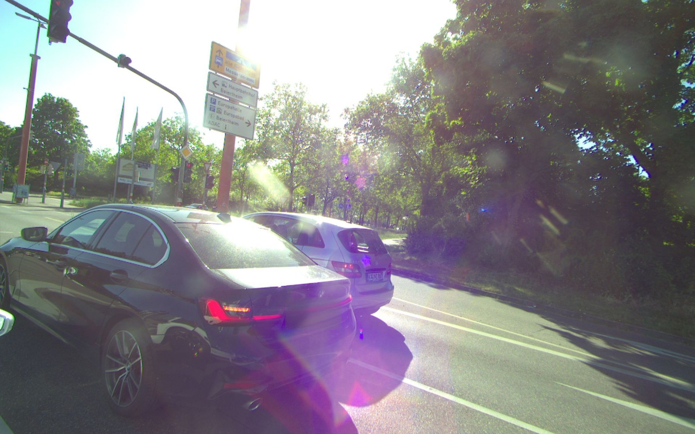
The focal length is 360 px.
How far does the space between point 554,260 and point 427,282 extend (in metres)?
4.43

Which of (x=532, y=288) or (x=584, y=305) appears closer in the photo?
(x=584, y=305)

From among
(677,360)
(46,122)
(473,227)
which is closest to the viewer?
(677,360)

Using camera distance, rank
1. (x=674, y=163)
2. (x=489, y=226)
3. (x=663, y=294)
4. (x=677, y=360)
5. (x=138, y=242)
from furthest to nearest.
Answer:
(x=489, y=226) > (x=663, y=294) > (x=674, y=163) > (x=677, y=360) > (x=138, y=242)

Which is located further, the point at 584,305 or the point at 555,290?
the point at 555,290

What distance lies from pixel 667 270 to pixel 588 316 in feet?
14.1

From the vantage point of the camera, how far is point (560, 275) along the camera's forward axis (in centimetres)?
1184

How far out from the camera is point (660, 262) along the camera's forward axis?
428 inches

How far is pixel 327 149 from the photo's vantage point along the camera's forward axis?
108 ft

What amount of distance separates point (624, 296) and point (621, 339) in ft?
14.0

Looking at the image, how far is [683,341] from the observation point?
7.76 meters

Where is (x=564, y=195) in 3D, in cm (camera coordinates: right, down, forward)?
(945, -134, 1564)

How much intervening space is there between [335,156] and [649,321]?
2881cm

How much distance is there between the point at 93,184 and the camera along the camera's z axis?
59785mm

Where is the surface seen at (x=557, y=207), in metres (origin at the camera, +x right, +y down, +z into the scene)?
(9.29, -0.81, 15.94)

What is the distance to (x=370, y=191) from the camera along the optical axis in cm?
3068

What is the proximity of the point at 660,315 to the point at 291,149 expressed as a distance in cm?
2860

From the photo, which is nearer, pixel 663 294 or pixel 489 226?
pixel 663 294

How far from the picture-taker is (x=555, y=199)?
1597 cm

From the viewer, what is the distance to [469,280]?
40.4ft

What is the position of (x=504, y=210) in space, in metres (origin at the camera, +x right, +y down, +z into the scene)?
(7.05, -0.71, 16.26)

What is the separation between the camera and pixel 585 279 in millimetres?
11396

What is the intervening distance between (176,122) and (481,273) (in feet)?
123
